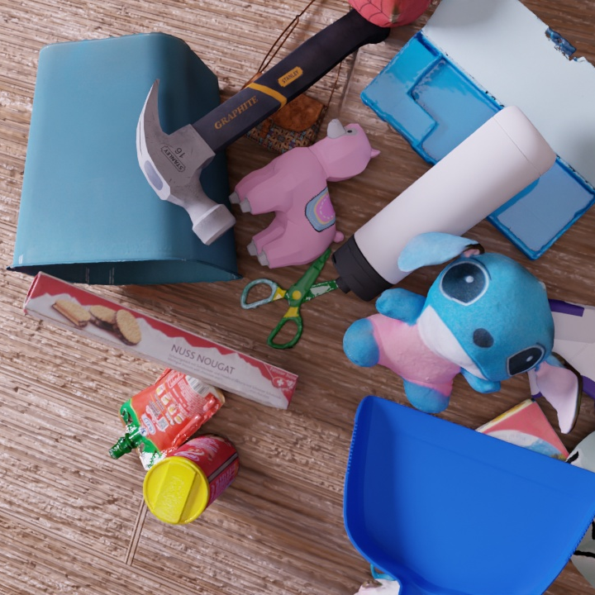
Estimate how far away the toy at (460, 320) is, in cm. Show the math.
Edges: (380, 294), (573, 426)
Physical size across the view ≈ 21.8 cm
Size in the image = √((573 − 380)² + (426 − 294)²) = 234 px
Focal length ≈ 760 px
Depth = focal length × physical size / size in the image = 760 × 21.8 / 234 = 70.8 cm
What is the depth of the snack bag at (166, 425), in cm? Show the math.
Edges: (111, 457), (205, 382)
Physical size across the view ≈ 13.3 cm
Size in the image = √((205 − 111)² + (457 − 382)²) = 120 px
Depth = focal length × physical size / size in the image = 760 × 13.3 / 120 = 84.2 cm
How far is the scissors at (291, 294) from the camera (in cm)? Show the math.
Edges: (242, 291), (331, 254)
Physical size across the view ≈ 10.5 cm
Size in the image = √((331 − 242)² + (291 − 254)²) = 96 px
Depth = focal length × physical size / size in the image = 760 × 10.5 / 96 = 83.1 cm
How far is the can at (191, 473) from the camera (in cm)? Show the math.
Edges: (153, 514), (227, 439)
Physical size across the view ≈ 11.0 cm
Size in the image = √((227 − 153)² + (514 − 439)²) = 105 px
Depth = focal length × physical size / size in the image = 760 × 11.0 / 105 = 79.6 cm
